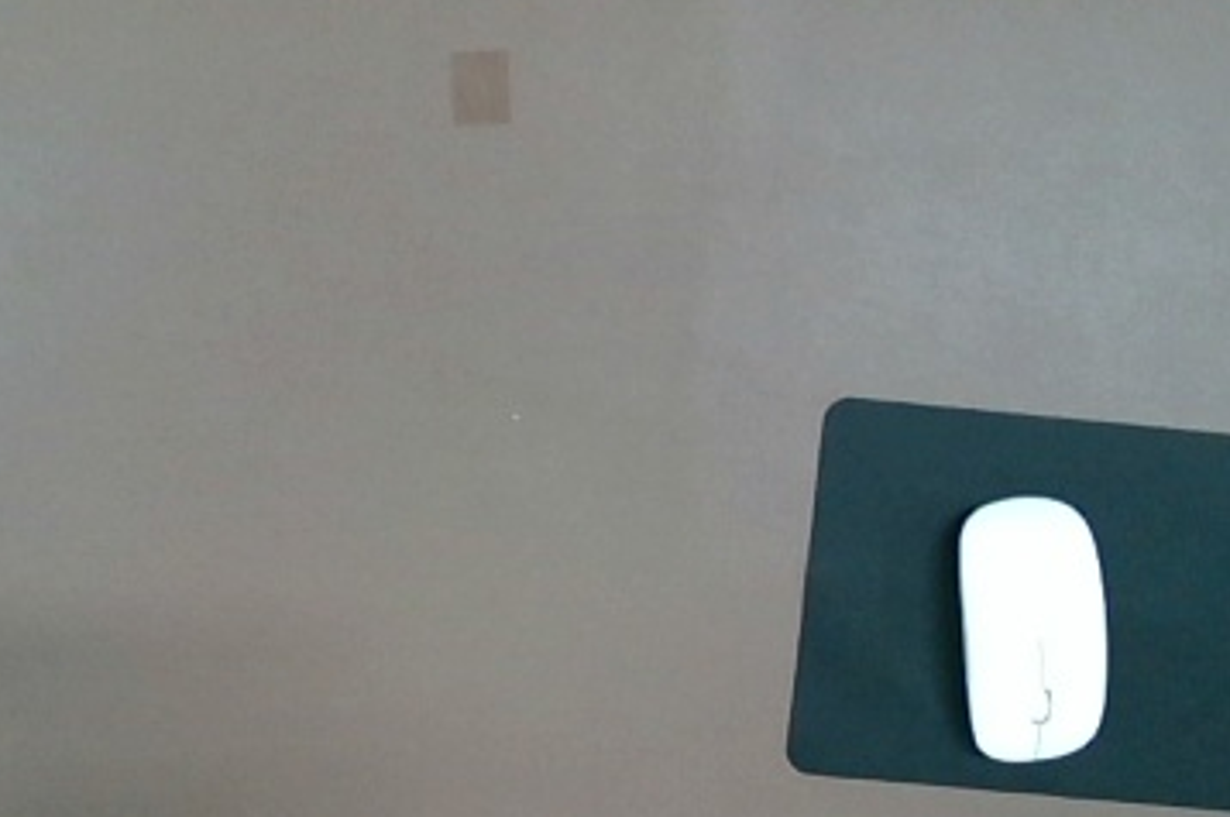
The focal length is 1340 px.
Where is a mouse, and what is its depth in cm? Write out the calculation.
Pixel: (1035, 629)
Edge pixels: (1025, 495), (1042, 759)
Apparent size = sqrt((1042 - 1025)^2 + (759 - 495)^2) = 265 px
True size: about 11.0 cm
Distance from the camera = focal length * true size / apparent size = 1340 * 11.0 / 265 = 55.6 cm
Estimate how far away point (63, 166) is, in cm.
55.1
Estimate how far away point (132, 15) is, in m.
0.55
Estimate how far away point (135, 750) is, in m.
0.57
